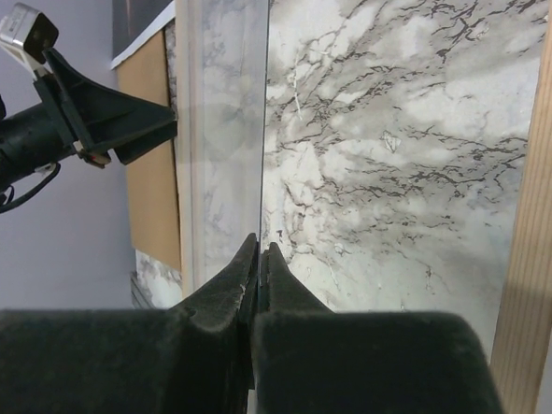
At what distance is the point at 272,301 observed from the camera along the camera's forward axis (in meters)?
0.086

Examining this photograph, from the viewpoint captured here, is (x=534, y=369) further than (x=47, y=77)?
No

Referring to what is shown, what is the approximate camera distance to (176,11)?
38.5 centimetres

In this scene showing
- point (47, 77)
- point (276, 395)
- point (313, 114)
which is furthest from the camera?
point (47, 77)

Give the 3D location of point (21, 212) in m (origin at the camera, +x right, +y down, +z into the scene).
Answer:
(-0.455, 0.010, 0.651)

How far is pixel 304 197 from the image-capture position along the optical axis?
0.761 ft

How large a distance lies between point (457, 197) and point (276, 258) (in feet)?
0.262

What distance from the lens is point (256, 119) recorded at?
11.00 inches

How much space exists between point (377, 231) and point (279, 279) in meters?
0.096

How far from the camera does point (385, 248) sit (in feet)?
0.589

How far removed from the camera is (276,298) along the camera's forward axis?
8.8cm

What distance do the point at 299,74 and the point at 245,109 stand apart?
0.078 metres

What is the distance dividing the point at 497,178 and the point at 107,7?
76.3 cm

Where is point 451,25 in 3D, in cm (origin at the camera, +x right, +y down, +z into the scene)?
(6.9, -7.1, 14.0)

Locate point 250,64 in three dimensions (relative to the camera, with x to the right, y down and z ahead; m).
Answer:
(-0.019, -0.108, 0.277)

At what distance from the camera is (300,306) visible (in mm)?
83

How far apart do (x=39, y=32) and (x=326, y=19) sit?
12.16 inches

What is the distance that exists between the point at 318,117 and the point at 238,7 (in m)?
0.137

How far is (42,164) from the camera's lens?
14.48 inches

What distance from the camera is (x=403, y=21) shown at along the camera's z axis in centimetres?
15.8

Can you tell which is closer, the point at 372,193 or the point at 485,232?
the point at 485,232

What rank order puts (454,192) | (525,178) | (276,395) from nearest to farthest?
(276,395) → (525,178) → (454,192)

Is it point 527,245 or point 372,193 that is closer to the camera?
point 527,245
